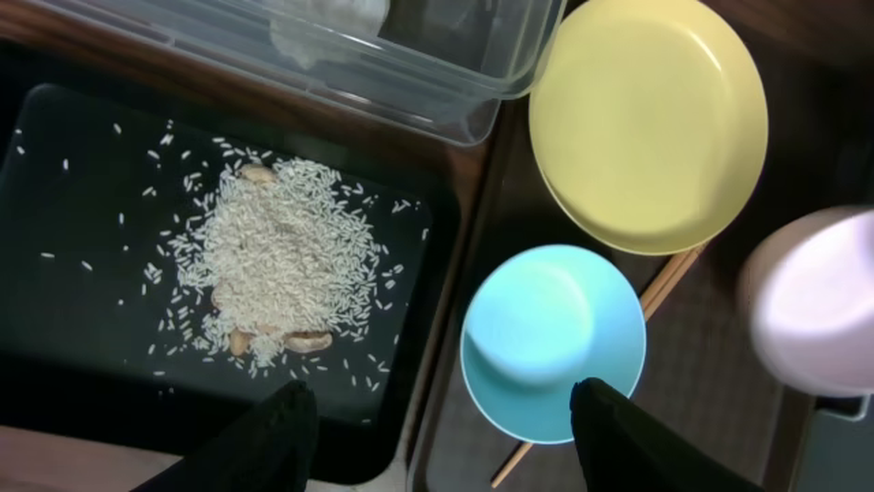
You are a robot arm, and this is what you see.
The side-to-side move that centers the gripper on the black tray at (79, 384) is 214 millimeters left.
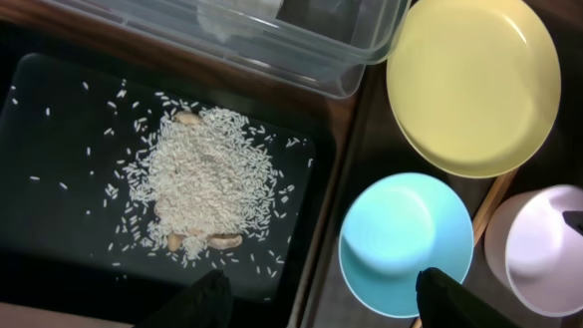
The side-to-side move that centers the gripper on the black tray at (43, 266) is 224 millimeters left.
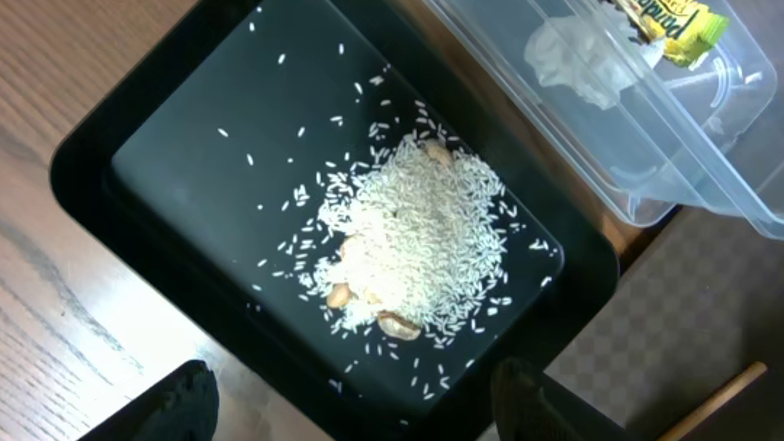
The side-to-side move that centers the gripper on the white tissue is 113 millimeters right.
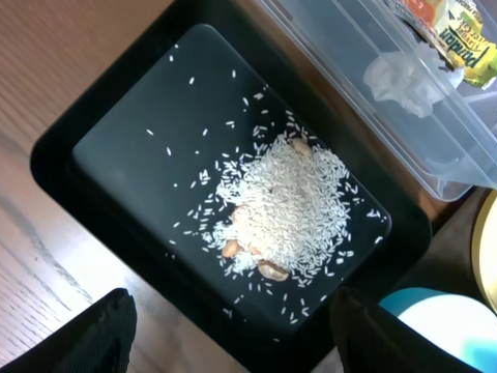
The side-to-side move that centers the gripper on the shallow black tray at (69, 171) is 129 millimeters left.
